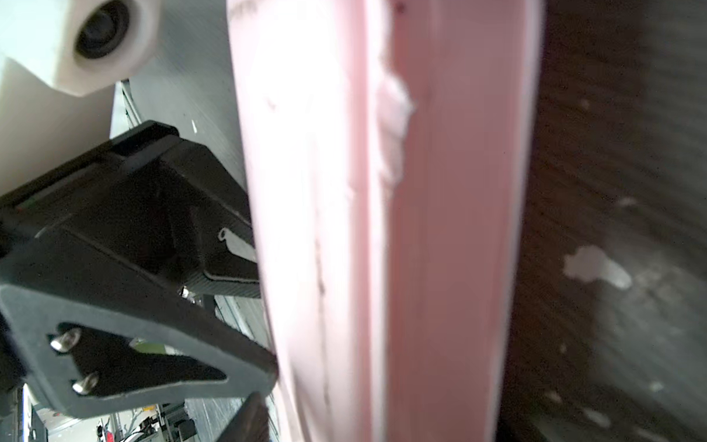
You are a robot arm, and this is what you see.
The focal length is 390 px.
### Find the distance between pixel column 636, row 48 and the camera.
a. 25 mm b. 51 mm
b.

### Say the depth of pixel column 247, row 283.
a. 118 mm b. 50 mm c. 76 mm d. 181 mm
d.

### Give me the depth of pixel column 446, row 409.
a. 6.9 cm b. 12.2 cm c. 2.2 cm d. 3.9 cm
a.

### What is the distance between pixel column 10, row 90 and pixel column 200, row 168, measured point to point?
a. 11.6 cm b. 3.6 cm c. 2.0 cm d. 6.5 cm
d.

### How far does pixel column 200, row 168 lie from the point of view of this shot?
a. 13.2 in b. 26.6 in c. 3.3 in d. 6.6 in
d.

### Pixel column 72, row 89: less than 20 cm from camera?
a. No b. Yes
b.

